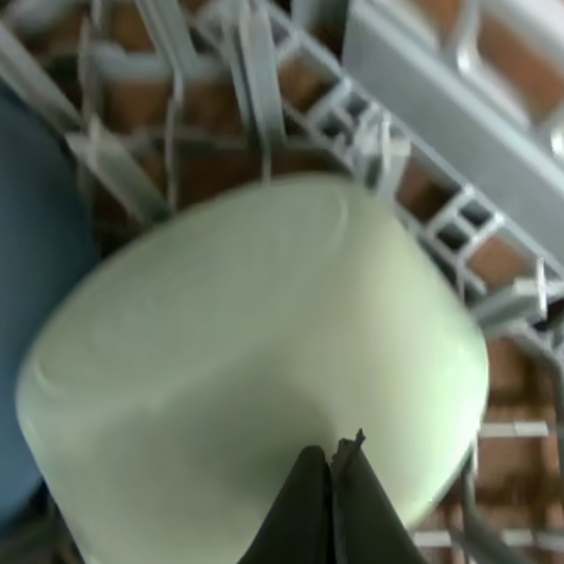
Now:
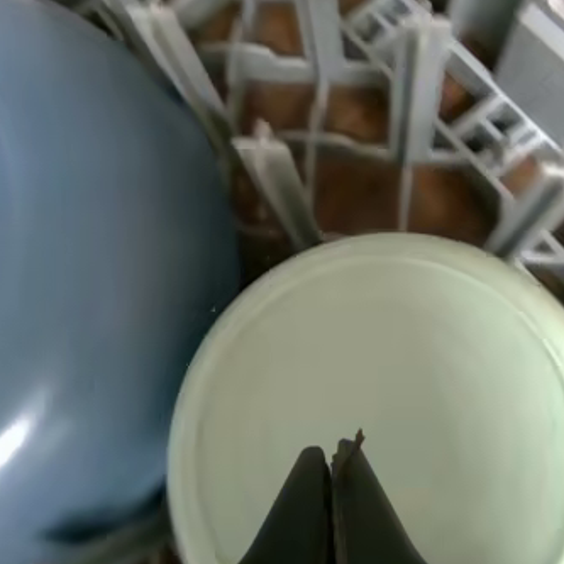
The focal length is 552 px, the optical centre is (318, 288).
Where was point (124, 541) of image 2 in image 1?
[2, 552]
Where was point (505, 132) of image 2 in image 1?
[356, 117]
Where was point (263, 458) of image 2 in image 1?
[114, 443]
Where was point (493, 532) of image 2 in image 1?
hidden
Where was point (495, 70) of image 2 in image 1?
[341, 59]
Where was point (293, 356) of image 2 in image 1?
[136, 342]
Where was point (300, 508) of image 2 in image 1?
on the gripper
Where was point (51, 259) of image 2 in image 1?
out of view
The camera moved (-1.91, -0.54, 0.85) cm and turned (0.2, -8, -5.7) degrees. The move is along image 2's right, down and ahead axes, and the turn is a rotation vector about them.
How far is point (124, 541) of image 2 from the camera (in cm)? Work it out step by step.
Match in image 1: (2, 552)
Lens distortion: small
Corrected for the turn = (2, 552) rotated by (-0.2, 8, 5.7) degrees = (74, 509)
Disparity in x = 74 - 124 = -50 px
Pixels from centre = 74 - 318 = -244 px
Depth = (focal length * move right - pixels from centre * move ahead) / disparity = (552 * (-1.91) - (-244) * 0.85) / (-50) = (-1054.32 - (-207.4)) / (-50) = -846.92 / (-50) = 16.9 cm
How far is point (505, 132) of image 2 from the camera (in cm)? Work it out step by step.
Match in image 1: (356, 117)
Lens distortion: small
Corrected for the turn = (356, 117) rotated by (-0.2, 8, 5.7) degrees = (452, 124)
Disparity in x = 452 - 505 = -53 px
Pixels from centre = 452 - 318 = 134 px
Depth = (focal length * move right - pixels from centre * move ahead) / disparity = (552 * (-1.91) - 134 * 0.85) / (-53) = (-1054.32 - 113.9) / (-53) = -1168.22 / (-53) = 22.0 cm
